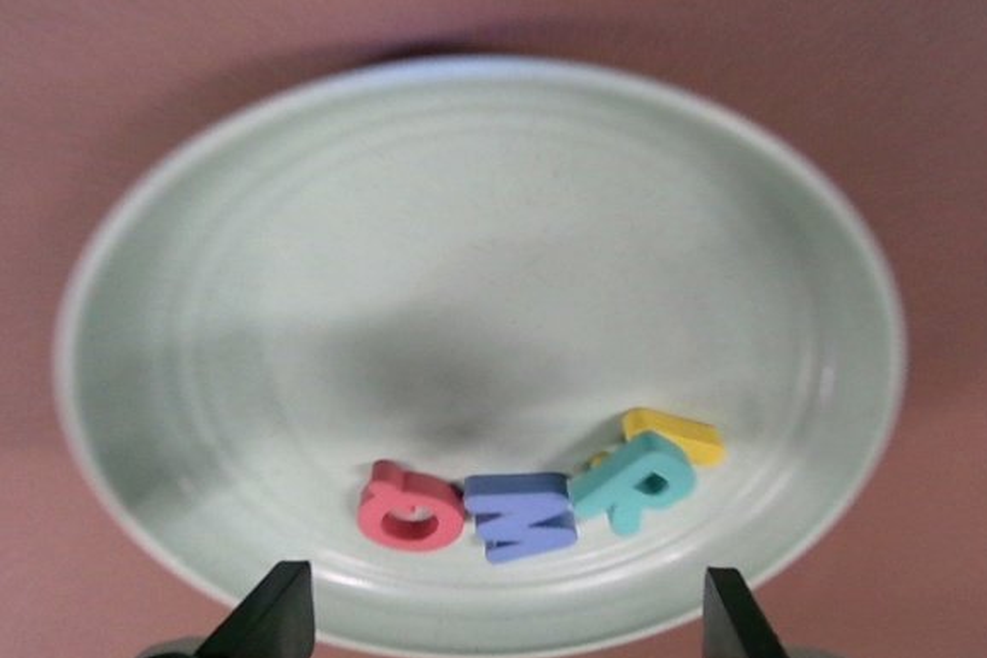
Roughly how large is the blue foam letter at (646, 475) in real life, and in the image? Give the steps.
Physical span: about 3.4 cm
Opposite edges: (592, 516), (682, 450)
Span in pixels = sqrt((682 - 592)^2 + (516 - 450)^2) = 112 px
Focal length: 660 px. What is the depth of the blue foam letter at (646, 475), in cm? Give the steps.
Depth = focal length * physical span / span in pixels = 660 * 3.4 / 112 = 20.0 cm
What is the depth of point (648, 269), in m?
0.16
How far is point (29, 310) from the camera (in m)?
0.16
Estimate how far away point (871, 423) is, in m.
0.17
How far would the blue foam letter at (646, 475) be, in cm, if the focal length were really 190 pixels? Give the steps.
Depth = focal length * physical span / span in pixels = 190 * 3.4 / 112 = 5.8 cm
